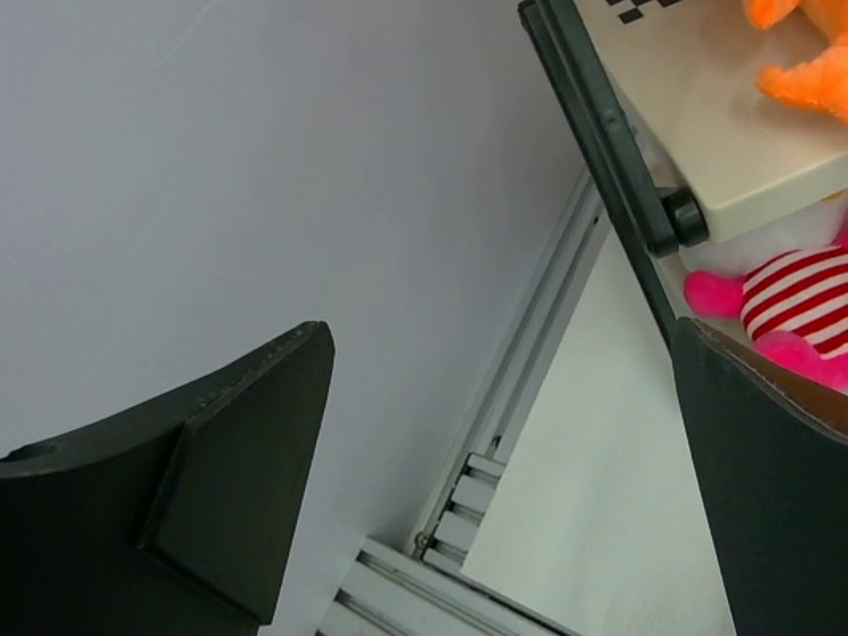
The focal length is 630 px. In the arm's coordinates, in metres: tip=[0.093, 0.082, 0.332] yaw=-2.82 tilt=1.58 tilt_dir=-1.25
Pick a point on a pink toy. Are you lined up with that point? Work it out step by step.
Pink toy: at (818, 312)
Spot straight below the gripper: (685, 607)
Gap right in the picture: about 0.113 m
Gap up in the picture: about 0.129 m
Picture right, in the arm's axes = (cos(yaw), sin(yaw)) = (cos(-2.82), sin(-2.82)) = (-0.949, -0.316)
Picture up, in the arm's axes = (-sin(yaw), cos(yaw)) = (0.316, -0.949)
Move = gap right * picture right + gap up * picture up = 0.113 * (-0.949, -0.316) + 0.129 * (0.316, -0.949) = (-0.066, -0.158) m
Target = tip + move = (0.093, 0.082) + (-0.066, -0.158) = (0.027, -0.076) m
Distance to move = sqrt((-0.066)^2 + (-0.158)^2) = 0.171 m
Lined up (within 0.02 m)? 0.171 >= 0.02, so no
